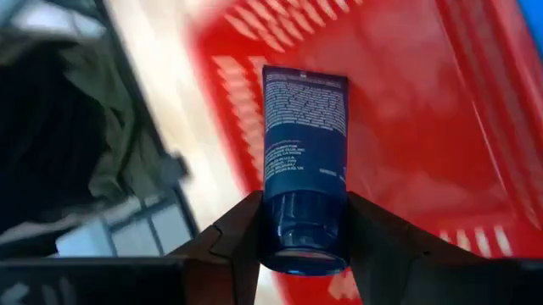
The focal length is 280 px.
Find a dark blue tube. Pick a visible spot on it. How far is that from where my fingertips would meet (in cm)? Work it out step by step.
Where the fingertips would meet: at (298, 201), depth ≈ 10.9 cm
Dark blue tube: at (305, 157), depth ≈ 9.3 cm
Forward = object depth - fingertip depth = 9.3 - 10.9 = -1.6 cm
Right of the fingertips ≈ 0.0 cm
Down from the fingertips ≈ -1.8 cm
Total distance = √(forward² + right² + down²) = √((-1.6)² + 0.0² + (-1.8)²) = 2.4 cm
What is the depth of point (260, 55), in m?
0.19
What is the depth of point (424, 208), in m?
0.15
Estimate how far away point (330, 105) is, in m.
0.10
